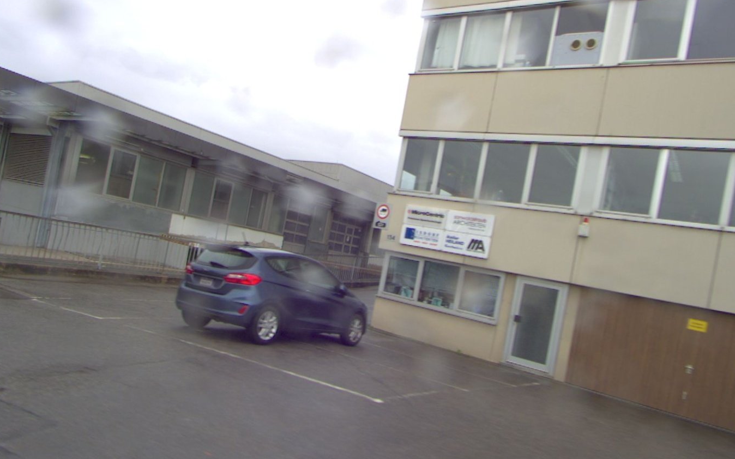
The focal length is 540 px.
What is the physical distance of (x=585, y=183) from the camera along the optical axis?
12.4 meters

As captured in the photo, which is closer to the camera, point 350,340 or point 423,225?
point 350,340

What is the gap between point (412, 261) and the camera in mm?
14838

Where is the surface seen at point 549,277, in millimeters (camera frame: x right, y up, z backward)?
(4126, -1062, -12459)

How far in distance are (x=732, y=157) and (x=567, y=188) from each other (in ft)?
20.0

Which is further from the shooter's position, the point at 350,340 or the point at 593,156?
the point at 593,156

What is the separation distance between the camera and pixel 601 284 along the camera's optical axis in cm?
1188

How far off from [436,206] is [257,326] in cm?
755

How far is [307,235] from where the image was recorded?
31.7 meters

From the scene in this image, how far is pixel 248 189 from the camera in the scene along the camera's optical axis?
89.0ft

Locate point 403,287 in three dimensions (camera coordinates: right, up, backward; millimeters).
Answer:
(1024, -1644, -15888)

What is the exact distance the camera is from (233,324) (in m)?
7.65

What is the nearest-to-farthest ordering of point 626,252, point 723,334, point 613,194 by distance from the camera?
point 723,334, point 626,252, point 613,194

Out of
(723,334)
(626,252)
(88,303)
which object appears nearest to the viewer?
(88,303)

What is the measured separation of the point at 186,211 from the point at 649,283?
744 inches

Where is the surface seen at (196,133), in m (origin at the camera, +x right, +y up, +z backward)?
(-7.68, 4.10, -23.73)

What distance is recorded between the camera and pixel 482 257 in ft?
43.8

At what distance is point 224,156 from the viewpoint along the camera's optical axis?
21.4m

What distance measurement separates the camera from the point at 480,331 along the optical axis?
1325cm

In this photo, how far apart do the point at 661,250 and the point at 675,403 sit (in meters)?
2.95

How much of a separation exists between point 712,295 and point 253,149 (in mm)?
20825

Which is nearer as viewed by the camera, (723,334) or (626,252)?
(723,334)

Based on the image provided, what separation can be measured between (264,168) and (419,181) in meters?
9.49
